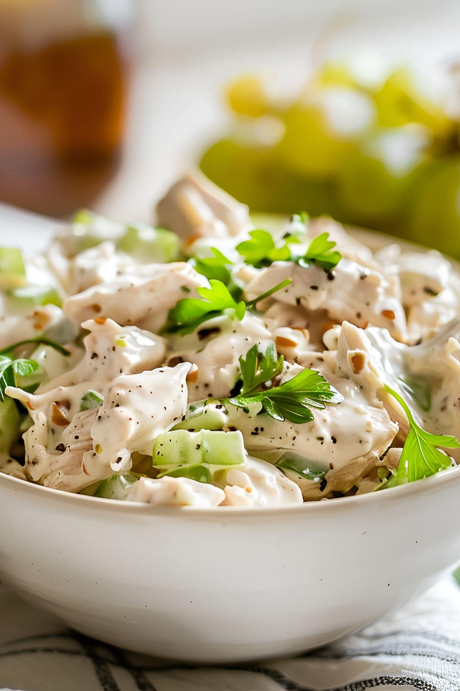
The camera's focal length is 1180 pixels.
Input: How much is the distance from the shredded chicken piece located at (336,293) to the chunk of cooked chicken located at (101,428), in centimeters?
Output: 9.2 cm
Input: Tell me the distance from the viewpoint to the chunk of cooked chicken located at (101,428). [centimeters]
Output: 31.1 cm
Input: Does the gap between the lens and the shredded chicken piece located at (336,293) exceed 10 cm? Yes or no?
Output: yes
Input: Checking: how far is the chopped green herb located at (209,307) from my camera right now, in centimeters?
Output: 34.8 cm
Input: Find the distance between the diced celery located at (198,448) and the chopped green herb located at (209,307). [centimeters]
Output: 5.4 cm
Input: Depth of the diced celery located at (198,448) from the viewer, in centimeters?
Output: 31.0 cm
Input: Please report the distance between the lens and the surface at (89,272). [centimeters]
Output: 38.3 cm
